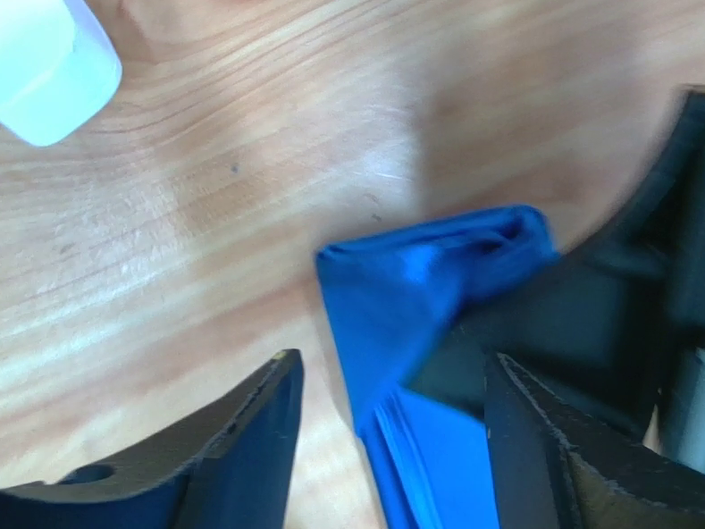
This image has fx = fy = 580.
Tell me whether the jaws would still fall short of the narrow royal-blue cloth napkin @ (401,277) once pushed 5.8 centimeters along their axis. Answer: No
